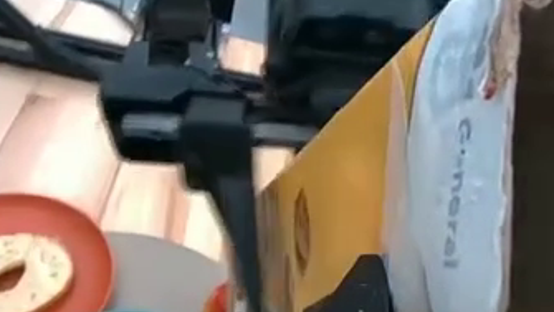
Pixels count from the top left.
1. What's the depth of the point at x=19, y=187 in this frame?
I'd say 25.6 in.
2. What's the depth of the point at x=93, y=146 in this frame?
I'd say 28.2 in.
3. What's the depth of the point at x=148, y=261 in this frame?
I'd say 24.2 in.
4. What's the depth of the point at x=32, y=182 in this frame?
I'd say 26.0 in.
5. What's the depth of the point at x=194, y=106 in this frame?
I'd say 8.7 in.
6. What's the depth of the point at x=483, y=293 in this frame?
I'd say 2.5 in.
